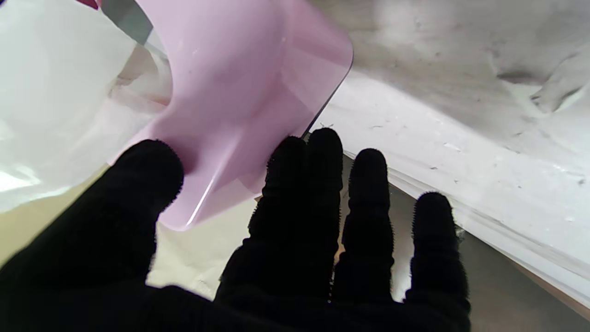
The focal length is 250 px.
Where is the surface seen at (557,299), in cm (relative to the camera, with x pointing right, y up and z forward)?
(38.3, -18.6, 35.4)

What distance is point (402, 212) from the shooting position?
1.437 ft

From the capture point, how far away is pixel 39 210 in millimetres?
666

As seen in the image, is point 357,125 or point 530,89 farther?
point 357,125

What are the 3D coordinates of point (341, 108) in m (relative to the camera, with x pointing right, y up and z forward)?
(0.053, 0.067, 0.270)

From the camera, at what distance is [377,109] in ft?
0.707

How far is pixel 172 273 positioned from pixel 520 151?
58.2cm

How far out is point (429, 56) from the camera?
0.124m

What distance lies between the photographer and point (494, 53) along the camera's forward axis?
3.91 inches

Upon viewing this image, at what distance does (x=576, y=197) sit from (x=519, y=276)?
323 mm

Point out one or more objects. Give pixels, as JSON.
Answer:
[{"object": "box", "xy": [239, 88]}]

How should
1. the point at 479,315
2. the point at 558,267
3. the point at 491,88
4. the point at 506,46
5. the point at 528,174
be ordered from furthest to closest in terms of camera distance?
the point at 479,315, the point at 558,267, the point at 528,174, the point at 491,88, the point at 506,46

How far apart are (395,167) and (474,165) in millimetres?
147

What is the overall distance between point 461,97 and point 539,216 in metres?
0.140

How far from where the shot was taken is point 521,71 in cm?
9.9

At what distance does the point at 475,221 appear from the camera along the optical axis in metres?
0.323

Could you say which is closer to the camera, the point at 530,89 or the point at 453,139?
the point at 530,89

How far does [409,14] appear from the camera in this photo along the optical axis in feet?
0.361
